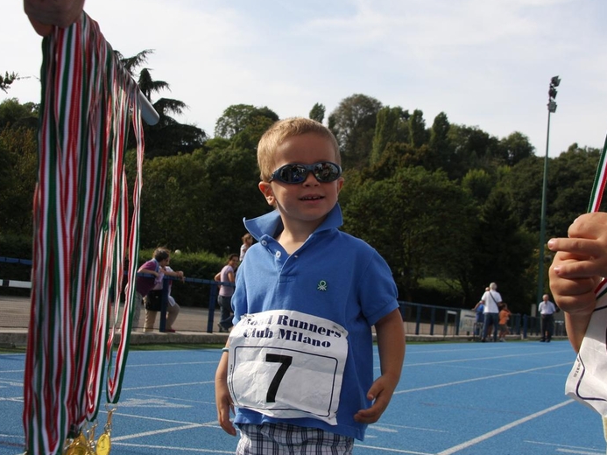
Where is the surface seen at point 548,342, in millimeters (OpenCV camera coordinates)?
(10696, 5020, 38130)

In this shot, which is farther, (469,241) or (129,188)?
(469,241)

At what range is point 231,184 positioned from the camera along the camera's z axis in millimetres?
58104

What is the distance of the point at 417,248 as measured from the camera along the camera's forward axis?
53619 mm

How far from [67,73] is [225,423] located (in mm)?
1942

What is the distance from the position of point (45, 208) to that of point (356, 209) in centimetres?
5407

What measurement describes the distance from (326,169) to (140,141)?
0.89 metres

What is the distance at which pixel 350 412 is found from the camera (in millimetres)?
2949

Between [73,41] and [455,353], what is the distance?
21.1 metres

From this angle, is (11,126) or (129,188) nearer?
(129,188)

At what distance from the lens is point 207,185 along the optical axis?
179 ft

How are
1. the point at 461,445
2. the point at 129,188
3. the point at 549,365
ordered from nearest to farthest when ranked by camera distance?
1. the point at 129,188
2. the point at 461,445
3. the point at 549,365

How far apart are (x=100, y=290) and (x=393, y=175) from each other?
57.6 metres

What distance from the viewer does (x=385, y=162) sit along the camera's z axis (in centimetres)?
6730

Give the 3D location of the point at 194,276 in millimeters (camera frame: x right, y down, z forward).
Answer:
(-4400, 2002, 35129)

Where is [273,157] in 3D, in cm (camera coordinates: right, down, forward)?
(-11, -26, 329)

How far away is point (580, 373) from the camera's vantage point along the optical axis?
1.73 m

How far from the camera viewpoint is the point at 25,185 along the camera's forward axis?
4160cm

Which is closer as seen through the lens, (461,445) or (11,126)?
(461,445)

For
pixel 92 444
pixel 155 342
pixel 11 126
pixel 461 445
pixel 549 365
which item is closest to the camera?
pixel 92 444

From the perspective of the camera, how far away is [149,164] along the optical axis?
172 ft

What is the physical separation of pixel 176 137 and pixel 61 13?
65890 millimetres

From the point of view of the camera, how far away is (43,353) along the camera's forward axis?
1.54m
